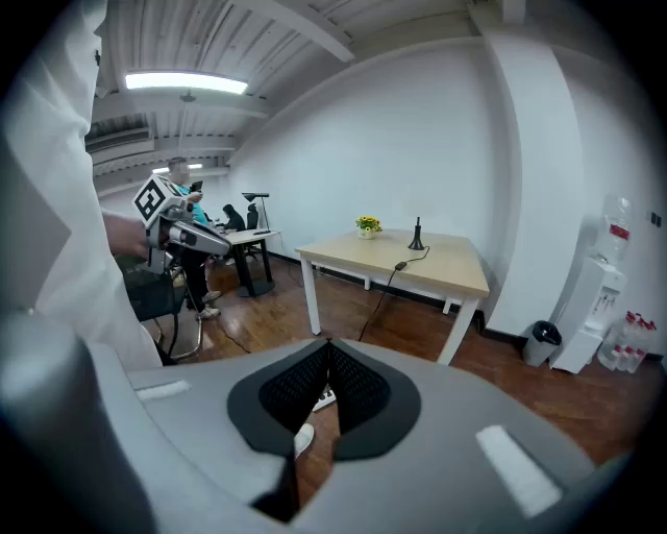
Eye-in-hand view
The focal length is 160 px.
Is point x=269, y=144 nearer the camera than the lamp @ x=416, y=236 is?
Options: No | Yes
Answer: No
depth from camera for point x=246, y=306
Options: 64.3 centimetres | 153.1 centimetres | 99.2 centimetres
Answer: 153.1 centimetres
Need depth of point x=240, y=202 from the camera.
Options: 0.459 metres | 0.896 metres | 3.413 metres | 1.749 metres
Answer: 3.413 metres
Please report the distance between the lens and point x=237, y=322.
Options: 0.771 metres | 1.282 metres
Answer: 1.282 metres
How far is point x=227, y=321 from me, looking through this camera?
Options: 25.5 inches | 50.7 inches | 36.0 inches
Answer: 50.7 inches
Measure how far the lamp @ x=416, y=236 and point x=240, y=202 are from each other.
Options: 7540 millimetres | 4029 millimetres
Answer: 4029 millimetres
